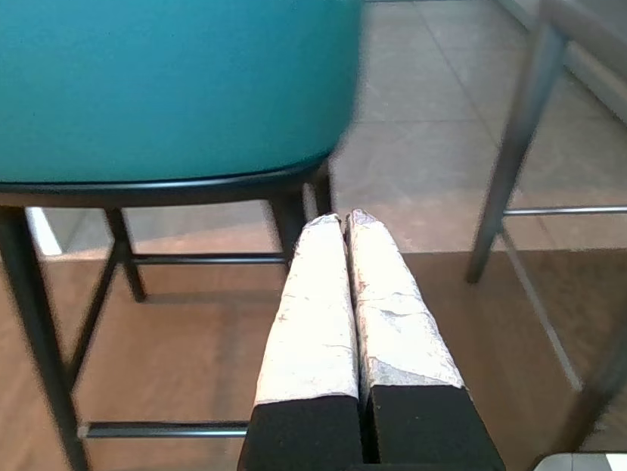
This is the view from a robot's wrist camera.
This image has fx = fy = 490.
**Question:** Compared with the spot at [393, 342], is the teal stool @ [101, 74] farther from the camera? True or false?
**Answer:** True.

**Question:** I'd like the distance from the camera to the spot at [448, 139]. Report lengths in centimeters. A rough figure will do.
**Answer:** Maybe 146 centimeters.

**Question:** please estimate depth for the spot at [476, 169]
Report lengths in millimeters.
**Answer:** 1344 millimeters.

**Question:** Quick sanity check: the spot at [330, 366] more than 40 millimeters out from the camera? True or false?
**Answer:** True.

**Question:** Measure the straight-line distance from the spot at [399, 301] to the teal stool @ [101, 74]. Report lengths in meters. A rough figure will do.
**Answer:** 0.26 meters

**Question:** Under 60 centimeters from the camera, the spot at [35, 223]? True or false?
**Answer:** False.

